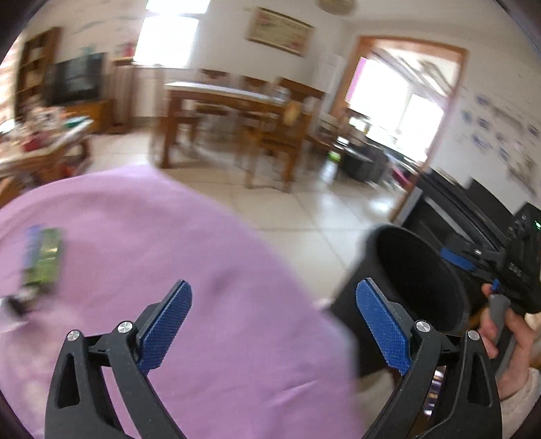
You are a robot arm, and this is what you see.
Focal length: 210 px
<question>Which is the closer of the two, pixel (285, 312) or pixel (413, 327)?</question>
<answer>Pixel (413, 327) is closer to the camera.</answer>
<question>Range to pixel (112, 248)? Roughly is fine.</question>
<answer>Roughly 19 cm from the viewpoint.</answer>
<question>between pixel (373, 250) and pixel (352, 155) which is further from camera</question>
<answer>Pixel (352, 155) is farther.</answer>
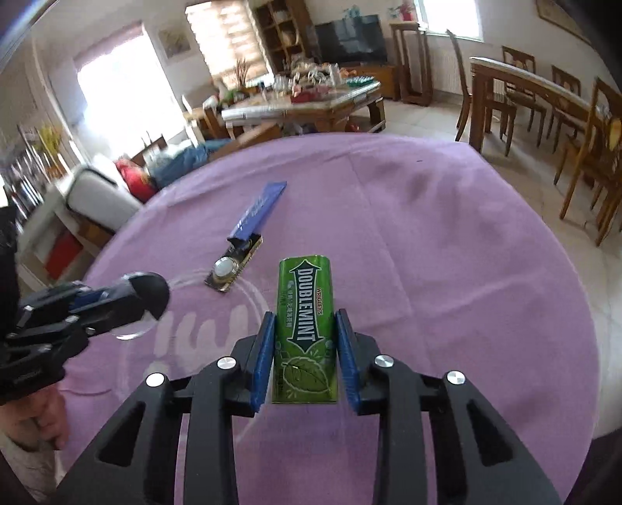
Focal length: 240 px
<question>Which is the closer of the two, pixel (375, 354) or pixel (224, 340)?</question>
<answer>Pixel (375, 354) is closer to the camera.</answer>
<question>Range to pixel (430, 286)? Roughly is fine.</question>
<answer>Roughly 13 cm from the viewpoint.</answer>
<question>between pixel (455, 105) and pixel (392, 187) which is further from camera</question>
<answer>Pixel (455, 105) is farther.</answer>
